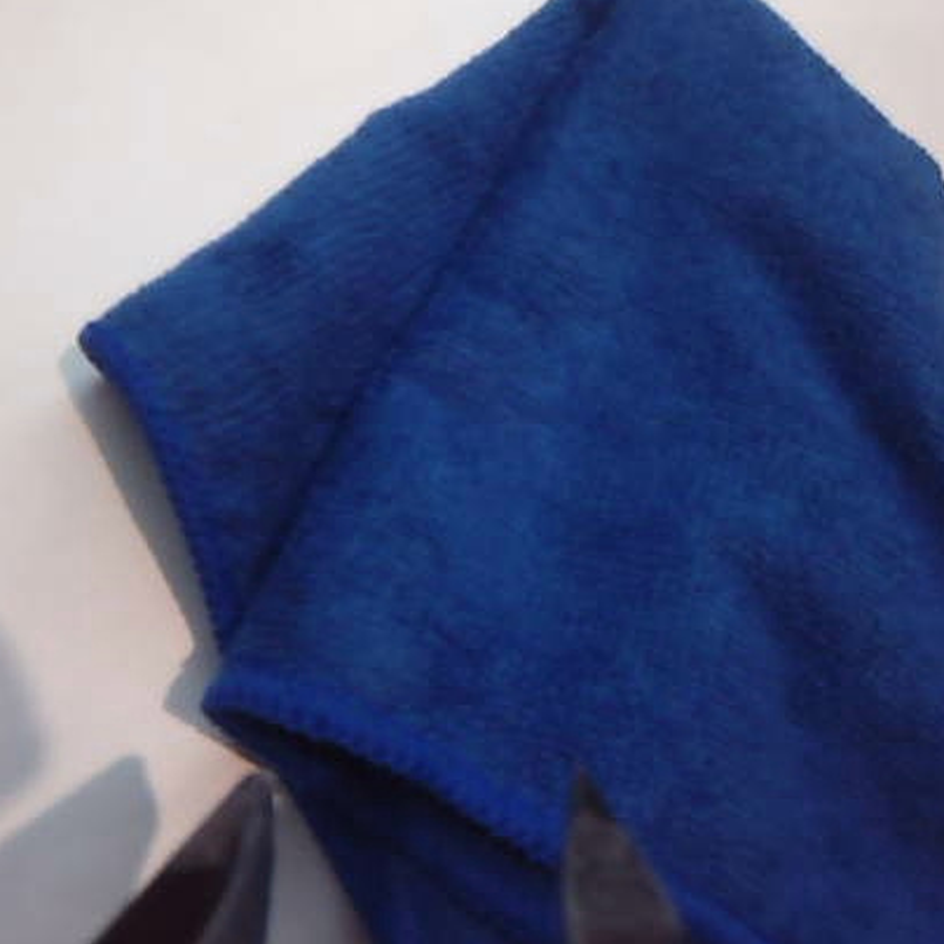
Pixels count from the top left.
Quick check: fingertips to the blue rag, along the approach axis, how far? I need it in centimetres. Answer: 7cm
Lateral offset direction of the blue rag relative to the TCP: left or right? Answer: right
